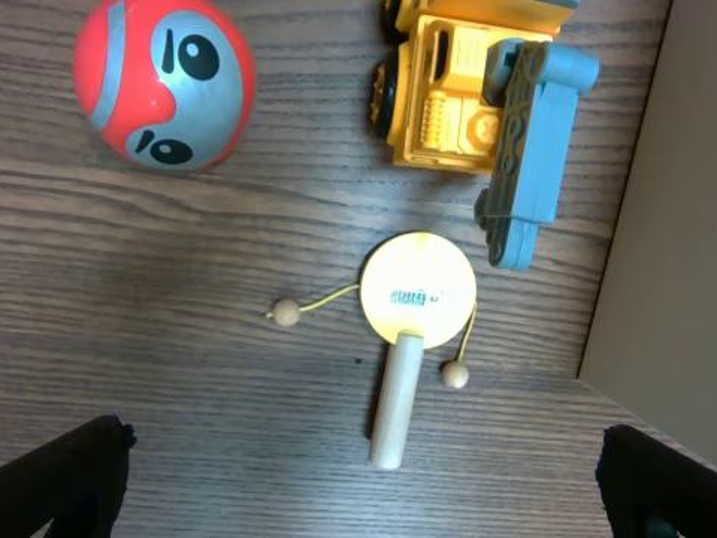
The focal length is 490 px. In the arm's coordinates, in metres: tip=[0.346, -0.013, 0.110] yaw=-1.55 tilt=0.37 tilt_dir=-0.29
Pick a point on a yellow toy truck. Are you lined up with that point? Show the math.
Yellow toy truck: pixel (435, 118)
Going straight down, the gripper lands at: (332, 317)
Error right in the image ≈ 0.030 m
Error up in the image ≈ 0.074 m
Image right, in the arm's axes = (cos(yaw), sin(yaw)) = (cos(-1.55), sin(-1.55)) = (0.021, -1.000)
Image up, in the arm's axes = (-sin(yaw), cos(yaw)) = (1.000, 0.021)
Move = error right × image right + error up × image up = 0.030 × (0.021, -1.000) + 0.074 × (1.000, 0.021) = (0.075, -0.028) m
New position = tip + move = (0.346, -0.013) + (0.075, -0.028) = (0.421, -0.041) m
Distance to move = √(0.075² + (-0.028)²) = 0.080 m
Lined up (within 0.02 m)? 0.080 ≥ 0.02, so no
